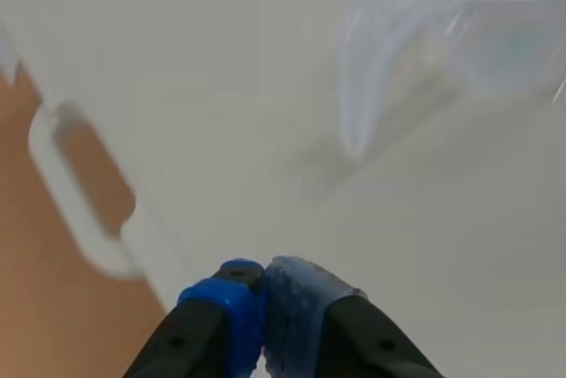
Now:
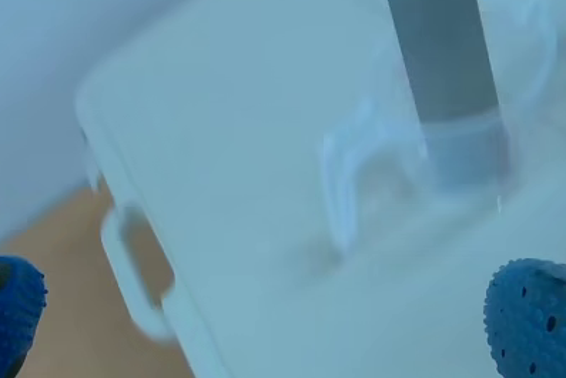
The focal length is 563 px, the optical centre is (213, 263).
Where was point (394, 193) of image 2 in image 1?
[418, 82]
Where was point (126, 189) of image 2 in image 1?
[58, 82]
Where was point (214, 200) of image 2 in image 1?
[179, 94]
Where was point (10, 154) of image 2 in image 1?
out of view
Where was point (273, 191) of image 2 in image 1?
[256, 81]
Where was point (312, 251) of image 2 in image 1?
[317, 161]
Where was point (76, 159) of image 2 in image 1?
out of view
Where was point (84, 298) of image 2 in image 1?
[8, 213]
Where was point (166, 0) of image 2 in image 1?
out of view
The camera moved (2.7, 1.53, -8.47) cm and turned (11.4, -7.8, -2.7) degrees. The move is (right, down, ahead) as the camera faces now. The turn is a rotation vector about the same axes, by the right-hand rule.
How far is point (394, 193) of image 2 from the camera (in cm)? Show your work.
In image 1: (418, 82)
Lens distortion: small
Without the rotation = (418, 82) rotated by (-11.4, 7.8, 2.7) degrees = (505, 204)
Disparity in x = 505 - 394 = 111 px
Pixels from centre = 505 - 213 = 292 px
Depth = (focal length * move right - pixels from centre * move ahead) / disparity = (563 * 2.7 - 292 * (-8.47)) / 111 = (1520.1 - (-2473.24)) / 111 = 3993.34 / 111 = 36.0 cm
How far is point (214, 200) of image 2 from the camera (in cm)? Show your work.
In image 1: (179, 94)
Lens distortion: small
Without the rotation = (179, 94) rotated by (-11.4, 7.8, 2.7) degrees = (261, 211)
Disparity in x = 261 - 214 = 47 px
Pixels from centre = 261 - 213 = 48 px
Depth = (focal length * move right - pixels from centre * move ahead) / disparity = (563 * 2.7 - 48 * (-8.47)) / 47 = (1520.1 - (-406.56)) / 47 = 1926.66 / 47 = 41.0 cm
